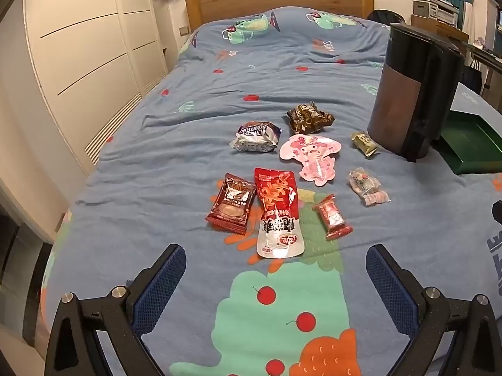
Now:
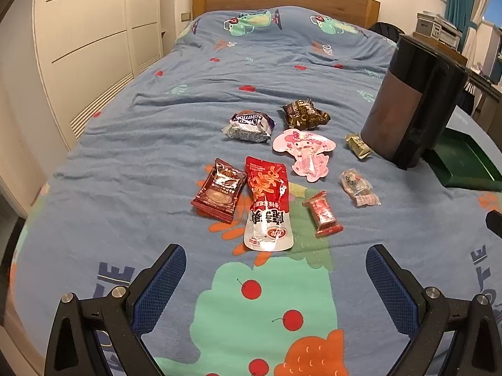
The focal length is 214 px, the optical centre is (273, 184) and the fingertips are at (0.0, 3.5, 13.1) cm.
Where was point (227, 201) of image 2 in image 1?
[240, 213]
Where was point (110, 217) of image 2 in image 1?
[134, 239]
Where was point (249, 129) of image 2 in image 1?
[255, 140]
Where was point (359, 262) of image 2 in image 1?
[363, 263]
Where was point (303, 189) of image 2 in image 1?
[312, 194]
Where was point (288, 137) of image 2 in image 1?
[294, 144]
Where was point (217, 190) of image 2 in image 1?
[229, 204]
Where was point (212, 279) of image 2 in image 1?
[229, 289]
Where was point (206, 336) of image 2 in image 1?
[226, 341]
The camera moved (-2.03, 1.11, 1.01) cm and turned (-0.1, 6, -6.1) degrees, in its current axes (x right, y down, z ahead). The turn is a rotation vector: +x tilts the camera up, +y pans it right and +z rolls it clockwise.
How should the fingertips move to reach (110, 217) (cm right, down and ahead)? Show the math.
In image 1: (134, 239)
Lens distortion: too large to triangulate
Estimated depth ≈ 24.1 cm
Right of the camera ≈ -23.6 cm
Down from the camera ≈ 4.8 cm
From the fingertips = (right, down, depth) - fingertips = (-23.6, 4.8, 24.1) - (0.0, 3.5, 13.1) = (-23.6, 1.3, 11.0) cm
Between the fingers? no
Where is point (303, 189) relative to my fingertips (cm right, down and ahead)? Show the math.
In image 1: (312, 194)
Lens distortion: small
Corrected for the turn = (312, 194) rotated by (0.1, -6, 6.1) degrees = (288, 196)
Shift in x = 288 - 303 = -15 px
Pixels from centre = 288 - 273 = 15 px
Depth = (focal length × move right - pixels from centre × move ahead) / shift = (214 × (-2.03) - 15 × 1.01) / (-15) = (-434.42 - 15.15) / (-15) = -449.57 / (-15) = 30.0 cm
Right of the camera = (x - centre x) × depth / focal length = (303 - 273) × 30.0 / 214 = 4.2 cm
Down from the camera = (y - centre y) × depth / focal length = (189 - 184) × 30.0 / 214 = 0.7 cm
From the fingertips = (right, down, depth) - fingertips = (4.2, 0.7, 30.0) - (0.0, 3.5, 13.1) = (4.2, -2.8, 16.9) cm
Between the fingers? no
